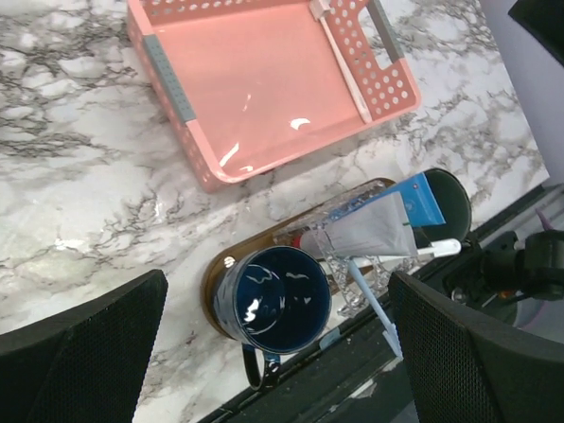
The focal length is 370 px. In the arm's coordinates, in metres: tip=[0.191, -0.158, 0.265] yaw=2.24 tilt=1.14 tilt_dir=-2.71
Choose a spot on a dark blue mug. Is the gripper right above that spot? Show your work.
Dark blue mug: at (273, 297)
Where the gripper would land: (170, 298)
Offset right in the picture ≈ 0.094 m
Offset up in the picture ≈ 0.001 m
Picture right, in the arm's axes = (cos(yaw), sin(yaw)) = (cos(2.24), sin(2.24)) = (-0.620, 0.784)
Picture up, in the arm's axes = (-sin(yaw), cos(yaw)) = (-0.784, -0.620)
Move = offset right × picture right + offset up × picture up = 0.094 × (-0.620, 0.784) + 0.001 × (-0.784, -0.620) = (-0.059, 0.073) m
Target = tip + move = (0.191, -0.158) + (-0.059, 0.073) = (0.132, -0.085) m
Distance to move = √((-0.059)² + 0.073²) = 0.094 m
Lined up (within 0.02 m)? 0.094 ≥ 0.02, so no
